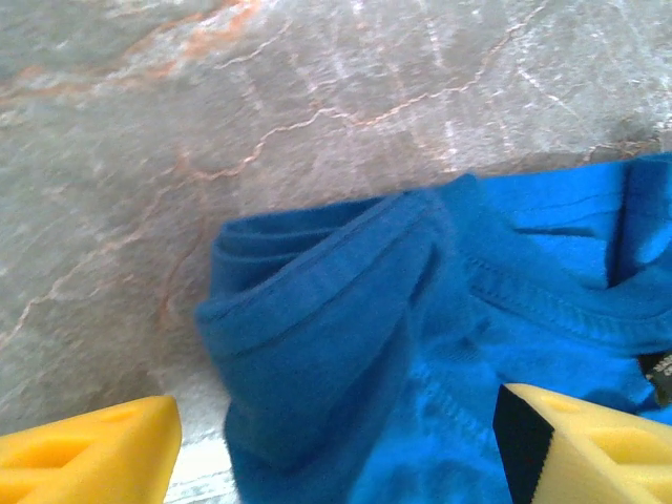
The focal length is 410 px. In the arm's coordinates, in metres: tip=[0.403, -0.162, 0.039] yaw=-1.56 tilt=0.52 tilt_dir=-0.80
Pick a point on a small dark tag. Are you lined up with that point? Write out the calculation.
Small dark tag: pixel (656, 364)
Where the gripper would land: (334, 404)
Error right in the picture ~ 0.123 m
Error up in the picture ~ -0.011 m, ignoring height (the point only appears above the landing spot because of the viewpoint)
Picture right, in the arm's axes = (cos(yaw), sin(yaw)) = (cos(-1.56), sin(-1.56)) = (0.011, -1.000)
Picture up, in the arm's axes = (-sin(yaw), cos(yaw)) = (1.000, 0.011)
Move = error right * picture right + error up * picture up = 0.123 * (0.011, -1.000) + (-0.011) * (1.000, 0.011) = (-0.010, -0.123) m
Goal = tip + move = (0.403, -0.162) + (-0.010, -0.123) = (0.393, -0.285) m
Length of the move = sqrt((-0.010)**2 + (-0.123)**2) = 0.123 m
Lined up (within 0.02 m)? 0.123 >= 0.02, so no
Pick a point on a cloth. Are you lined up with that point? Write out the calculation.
Cloth: pixel (374, 338)
Where the gripper would land: (334, 404)
Error right in the picture ~ 0.011 m
Error up in the picture ~ 0.014 m
Picture right, in the arm's axes = (cos(yaw), sin(yaw)) = (cos(-1.56), sin(-1.56)) = (0.011, -1.000)
Picture up, in the arm's axes = (-sin(yaw), cos(yaw)) = (1.000, 0.011)
Move = error right * picture right + error up * picture up = 0.011 * (0.011, -1.000) + 0.014 * (1.000, 0.011) = (0.014, -0.011) m
Goal = tip + move = (0.403, -0.162) + (0.014, -0.011) = (0.417, -0.173) m
Length of the move = sqrt(0.014**2 + (-0.011)**2) = 0.018 m
Lined up (within 0.02 m)? 0.018 < 0.02, so yes
